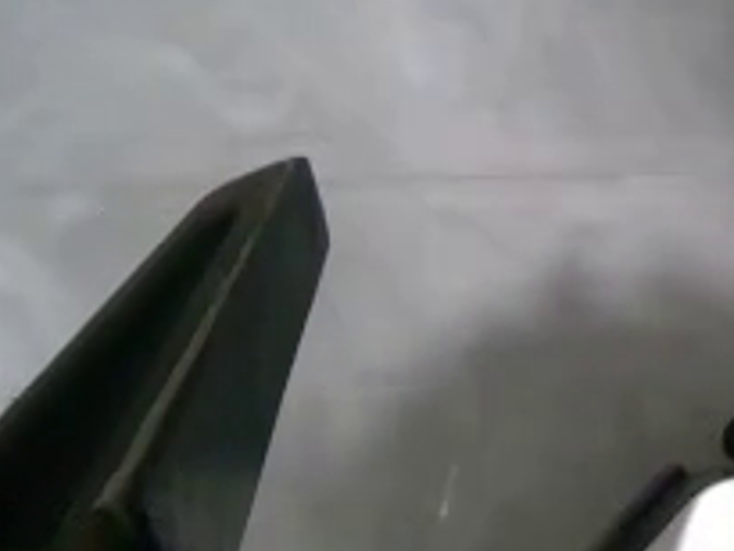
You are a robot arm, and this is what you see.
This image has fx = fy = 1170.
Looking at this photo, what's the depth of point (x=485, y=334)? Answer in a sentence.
The picture puts point (x=485, y=334) at a depth of 807 millimetres.
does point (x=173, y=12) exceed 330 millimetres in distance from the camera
Yep.
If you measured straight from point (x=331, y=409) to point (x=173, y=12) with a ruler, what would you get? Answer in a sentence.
The distance of point (x=331, y=409) from point (x=173, y=12) is about 286 millimetres.
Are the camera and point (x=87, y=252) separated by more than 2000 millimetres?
Nope.
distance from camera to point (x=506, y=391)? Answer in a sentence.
From where the picture was taken, point (x=506, y=391) is about 805 millimetres away.
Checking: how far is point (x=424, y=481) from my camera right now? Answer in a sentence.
The distance between the lens and point (x=424, y=481) is 805 millimetres.
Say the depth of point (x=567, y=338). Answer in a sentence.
The z-distance from the camera to point (x=567, y=338) is 806 millimetres.
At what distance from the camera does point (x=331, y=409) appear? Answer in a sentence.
Point (x=331, y=409) lies at roughly 807 millimetres from the camera.
